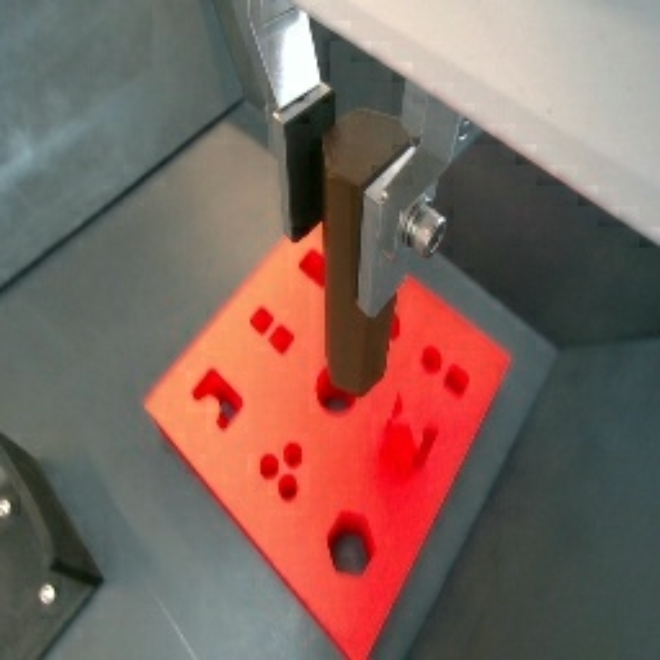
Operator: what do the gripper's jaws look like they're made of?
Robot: they look like metal, with a shiny silvery finish in places.
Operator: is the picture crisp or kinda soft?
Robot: a bit soft and low-res
Operator: What depth would a depth sensor at the camera report for the board at 248,442? Answer in a sentence.
Robot: The board at 248,442 sits 32.8 cm from the camera.
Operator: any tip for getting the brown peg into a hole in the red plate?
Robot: line up its flat sides first
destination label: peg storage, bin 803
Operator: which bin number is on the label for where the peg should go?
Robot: the label says bin 803.
Operator: dist the spot at 88,83 to the board at 248,442? Answer in a sentence.
Robot: The spot at 88,83 and the board at 248,442 are 40.5 cm apart.
